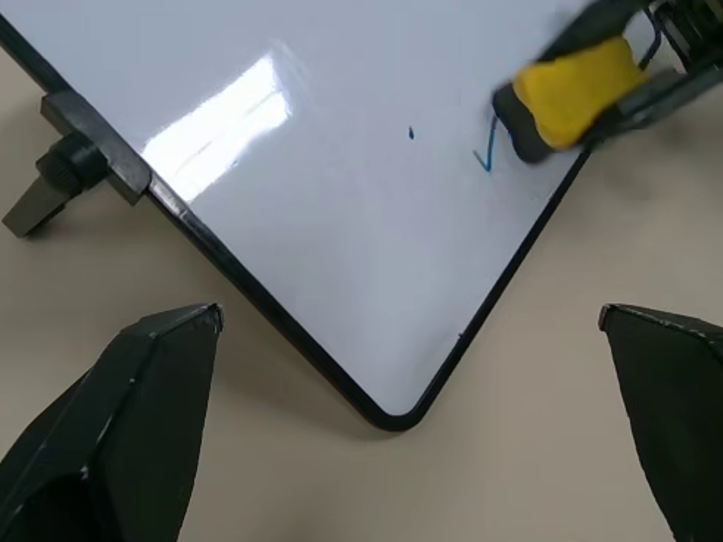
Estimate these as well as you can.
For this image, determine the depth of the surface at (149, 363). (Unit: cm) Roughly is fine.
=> It's about 7 centimeters away.
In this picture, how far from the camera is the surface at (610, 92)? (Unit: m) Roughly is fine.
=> Its depth is about 0.23 meters.
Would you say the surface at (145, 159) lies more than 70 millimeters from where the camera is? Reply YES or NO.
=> YES
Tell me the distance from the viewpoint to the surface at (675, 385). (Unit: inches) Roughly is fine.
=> Roughly 3 inches from the viewpoint.
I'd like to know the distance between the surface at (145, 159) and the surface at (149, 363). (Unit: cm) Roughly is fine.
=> Roughly 10 centimeters in a straight line.
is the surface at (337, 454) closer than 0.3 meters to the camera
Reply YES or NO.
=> YES
